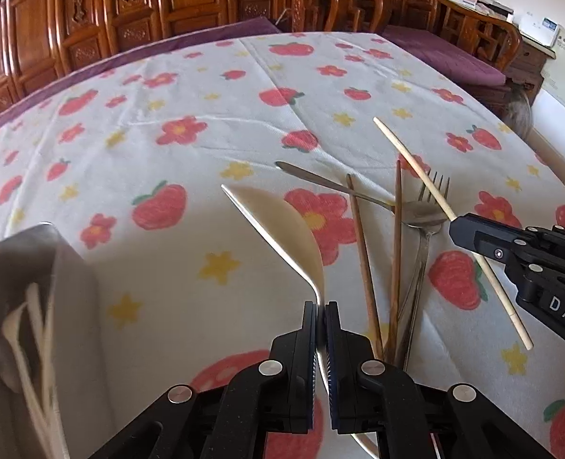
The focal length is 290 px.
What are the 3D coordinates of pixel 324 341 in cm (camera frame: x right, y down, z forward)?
(1.5, 4.2, 10.3)

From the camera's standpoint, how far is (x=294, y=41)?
0.478 metres

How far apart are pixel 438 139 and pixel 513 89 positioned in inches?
56.15

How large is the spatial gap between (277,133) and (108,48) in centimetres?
108.2

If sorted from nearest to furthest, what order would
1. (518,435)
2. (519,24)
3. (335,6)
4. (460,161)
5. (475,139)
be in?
(518,435), (460,161), (475,139), (335,6), (519,24)

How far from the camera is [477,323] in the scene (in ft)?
0.531

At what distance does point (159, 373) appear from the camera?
0.149 meters

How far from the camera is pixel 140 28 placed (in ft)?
2.730

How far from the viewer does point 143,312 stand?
0.566 ft

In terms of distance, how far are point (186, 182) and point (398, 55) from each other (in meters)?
0.474

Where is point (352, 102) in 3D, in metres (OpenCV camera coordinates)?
(0.082, -0.156, 0.326)

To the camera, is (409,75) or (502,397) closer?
(502,397)

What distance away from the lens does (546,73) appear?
3.051ft

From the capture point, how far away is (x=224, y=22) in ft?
3.044

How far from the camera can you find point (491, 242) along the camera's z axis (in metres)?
0.127

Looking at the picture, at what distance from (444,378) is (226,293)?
0.487 feet

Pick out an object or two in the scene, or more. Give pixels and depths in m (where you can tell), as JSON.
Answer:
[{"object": "brushed-metal tray", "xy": [13, 295]}, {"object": "white tablecloth", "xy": [155, 143], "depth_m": 0.277}, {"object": "steel spoon", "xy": [335, 187], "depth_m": 0.236}, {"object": "steel fork", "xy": [426, 218], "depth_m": 0.211}, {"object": "pale bamboo chopstick", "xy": [417, 171]}, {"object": "cream spoon", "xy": [284, 227]}]

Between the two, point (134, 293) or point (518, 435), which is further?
point (134, 293)
